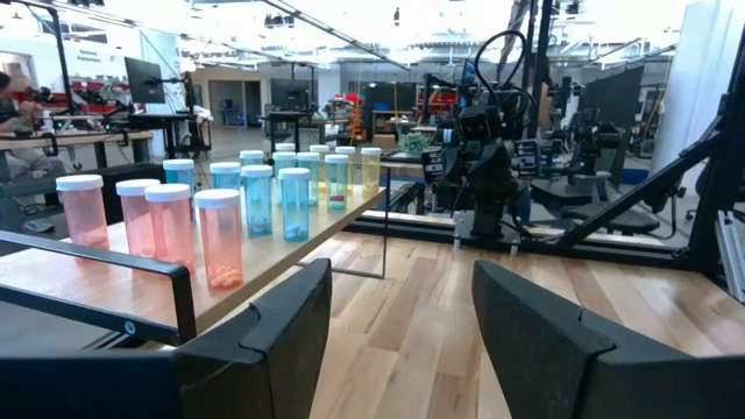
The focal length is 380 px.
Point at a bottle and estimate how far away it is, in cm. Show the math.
Location: (215, 201)
Edges: (216, 189), (220, 286)
Apparent span = √((220 - 216)² + (286 - 189)²) = 97 px
Real span ≈ 6.3 cm
Distance from the camera = focal length · real span / apparent span = 380 · 6.3 / 97 = 24.7 cm
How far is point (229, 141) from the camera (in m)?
4.887
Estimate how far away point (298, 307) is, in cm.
7.3
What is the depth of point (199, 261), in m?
0.263
